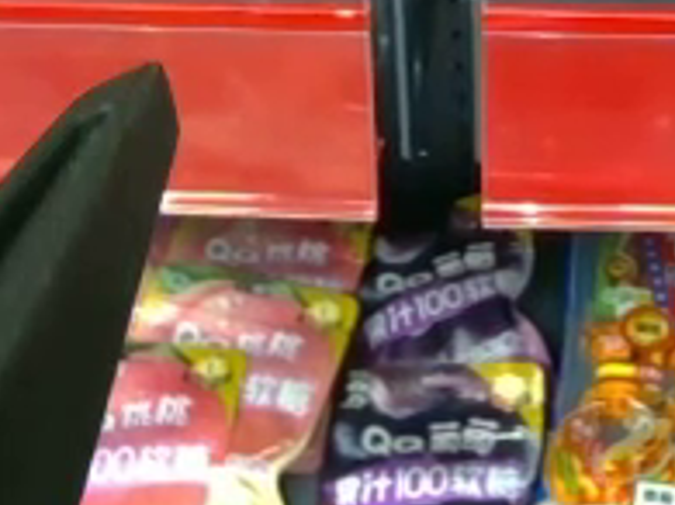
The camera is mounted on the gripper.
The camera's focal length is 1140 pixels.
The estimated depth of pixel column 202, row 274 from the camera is 0.665 m.
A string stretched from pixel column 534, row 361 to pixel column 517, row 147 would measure 0.415 m.
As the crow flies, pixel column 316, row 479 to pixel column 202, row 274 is 0.135 m.
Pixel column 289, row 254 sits 0.663 m from the camera.
